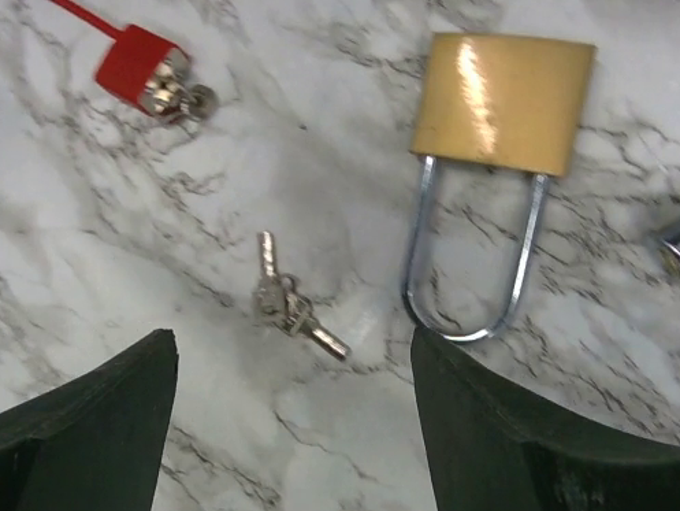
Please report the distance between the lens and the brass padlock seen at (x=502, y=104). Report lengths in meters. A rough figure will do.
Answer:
Maybe 0.19 meters.
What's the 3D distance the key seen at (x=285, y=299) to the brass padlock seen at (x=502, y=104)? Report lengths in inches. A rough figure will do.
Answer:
Estimated: 5 inches.
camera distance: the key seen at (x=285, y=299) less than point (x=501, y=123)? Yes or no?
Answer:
no
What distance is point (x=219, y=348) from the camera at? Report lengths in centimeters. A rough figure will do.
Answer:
It's about 26 centimeters away.
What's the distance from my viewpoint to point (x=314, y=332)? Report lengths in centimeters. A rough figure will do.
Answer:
Looks like 24 centimeters.
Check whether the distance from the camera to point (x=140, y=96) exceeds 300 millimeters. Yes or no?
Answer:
no
